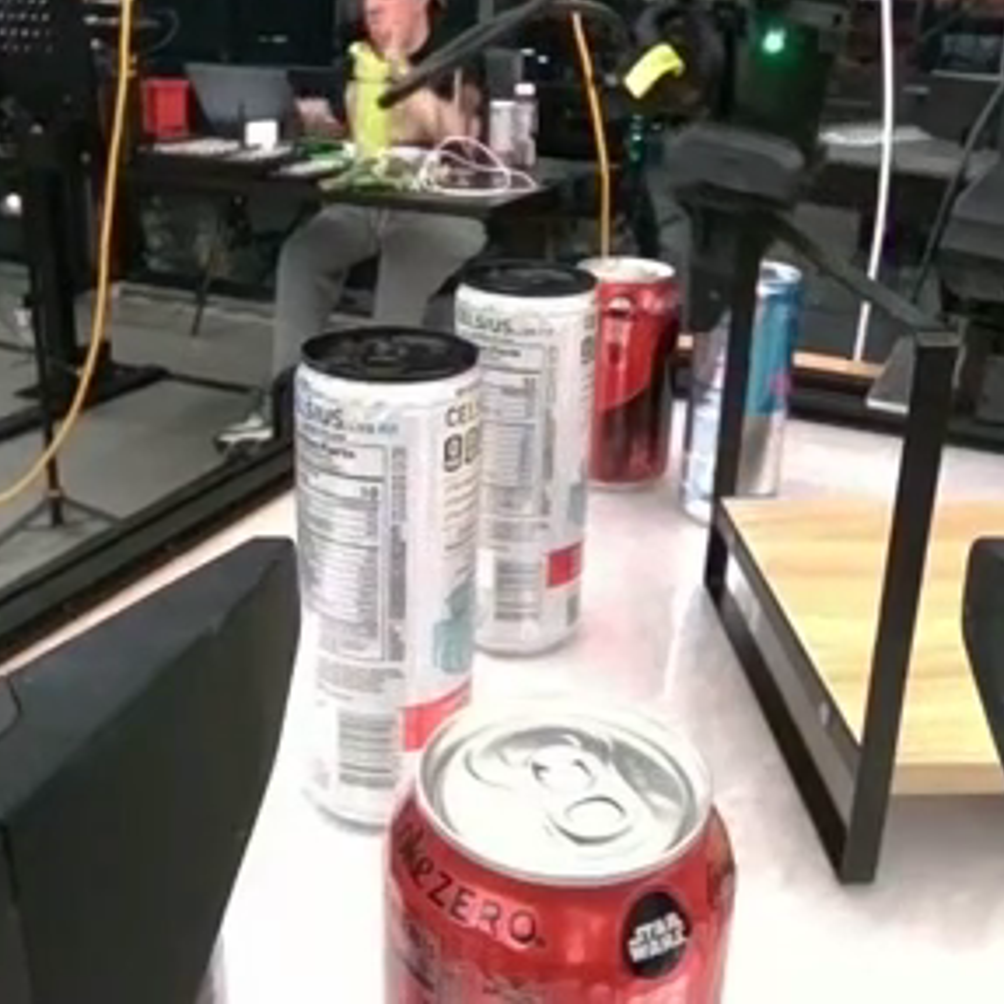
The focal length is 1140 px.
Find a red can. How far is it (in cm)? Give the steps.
Pixel: (564, 865)
Edge pixels: (390, 851), (732, 851)
Size in pixels = 732 - 390 = 342 px
Physical size ≈ 6.8 cm
Distance = focal length · physical size / size in pixels = 1140 · 6.8 / 342 = 22.7 cm
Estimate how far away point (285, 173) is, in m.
2.250
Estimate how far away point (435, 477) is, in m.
0.337
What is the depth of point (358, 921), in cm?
33.8
